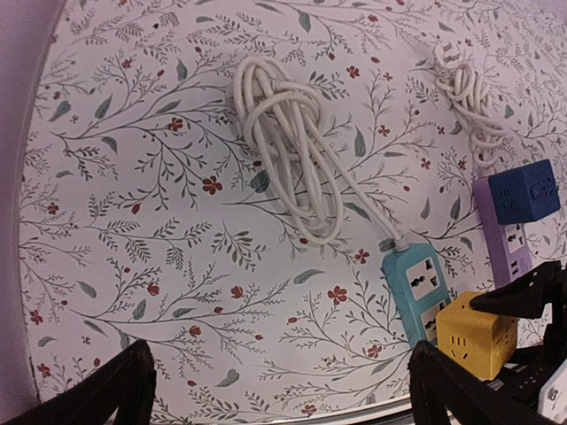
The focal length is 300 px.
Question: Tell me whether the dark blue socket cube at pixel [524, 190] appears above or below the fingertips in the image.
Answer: above

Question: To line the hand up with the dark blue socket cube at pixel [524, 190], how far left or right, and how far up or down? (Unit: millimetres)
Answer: right 247 millimeters; up 2 millimeters

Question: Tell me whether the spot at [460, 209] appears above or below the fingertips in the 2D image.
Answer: above

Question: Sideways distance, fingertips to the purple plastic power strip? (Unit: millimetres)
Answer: right 271 millimeters

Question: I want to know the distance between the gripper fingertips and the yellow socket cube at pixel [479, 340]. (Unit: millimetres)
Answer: approx. 196 millimeters

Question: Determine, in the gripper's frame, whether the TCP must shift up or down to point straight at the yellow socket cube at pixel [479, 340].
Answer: down

